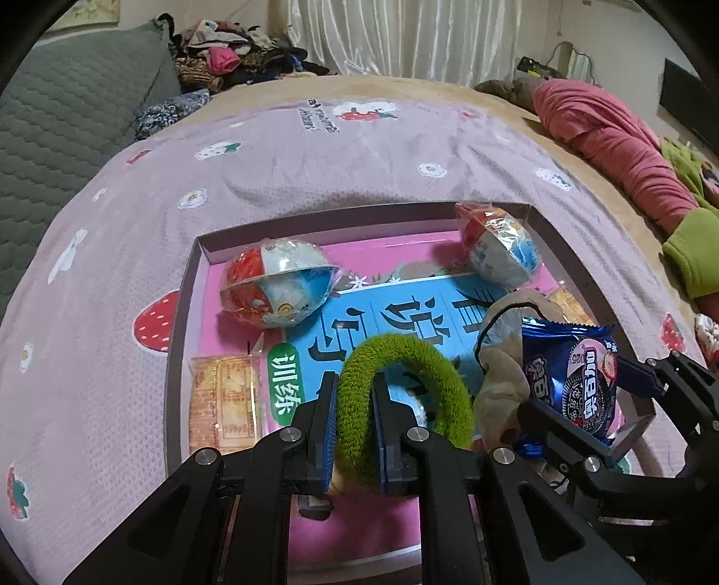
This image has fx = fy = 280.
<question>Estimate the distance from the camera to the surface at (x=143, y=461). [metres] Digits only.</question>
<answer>0.112</answer>
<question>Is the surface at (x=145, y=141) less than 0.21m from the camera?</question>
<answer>Nope</answer>
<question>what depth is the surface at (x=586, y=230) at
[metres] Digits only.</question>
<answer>0.250</answer>
